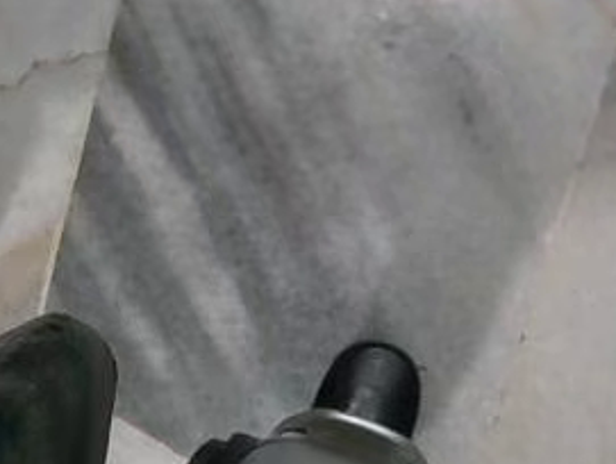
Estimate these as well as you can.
- Can you tell how far the point at (85, 64) is from the camera? Use millimetres. Digits only.
= 641
- how far is it the point at (526, 299) to the point at (501, 292)
Use millimetres. Digits only.
= 17
- What is the Euclidean distance between the point at (101, 201) and the point at (312, 308)? Use millimetres. Digits only.
= 162
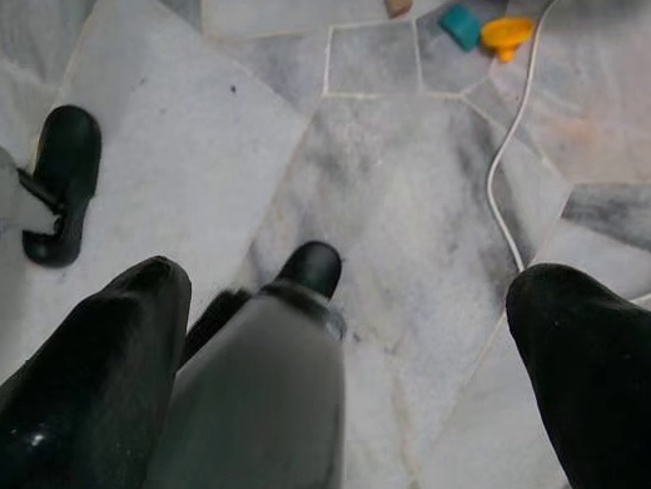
- Can you tell how far the point at (155, 126) is from the camera? Use millimetres. Digits only.
= 605
- how far is it the point at (266, 4) to the point at (398, 134)
Use millimetres. Digits only.
= 219
- What is the Euclidean distance between the point at (264, 256) and the point at (286, 136)? Use millimetres. Digits only.
= 148
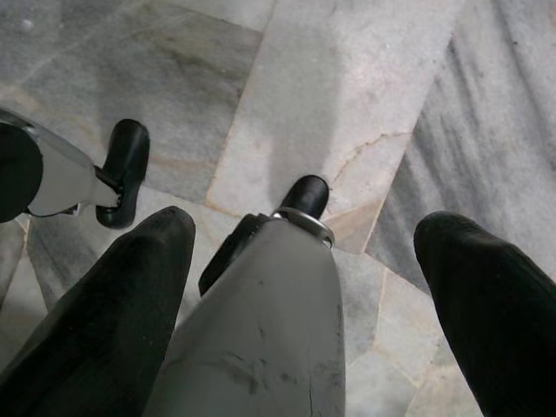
- Can you tell how far the point at (198, 47) is from the camera? Use millimetres. Digits only.
= 587
- how far is it the point at (487, 238) to the point at (198, 47)
Use millimetres. Digits only.
= 605
- What is the Euclidean distance between the point at (401, 177) and the point at (473, 323)? Use millimetres. Digits only.
= 559
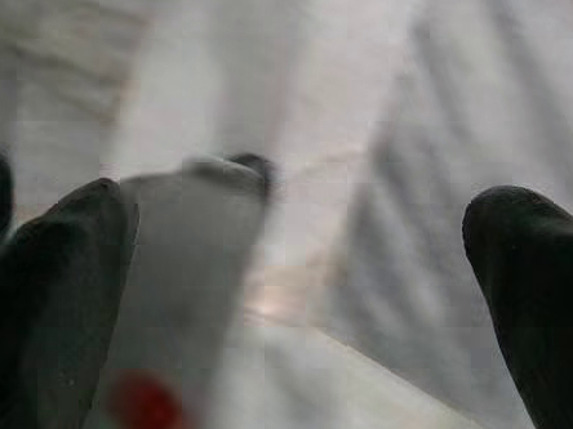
- Can you tell how far the point at (523, 245) is from the camera? Use millimetres. Digits only.
= 83
- how far is it the point at (190, 92) to the point at (394, 134)
Use millimetres. Digits only.
= 242
- What is the Euclidean distance between the point at (523, 245) and the point at (510, 195)? Use millimetres. Digits only.
= 16
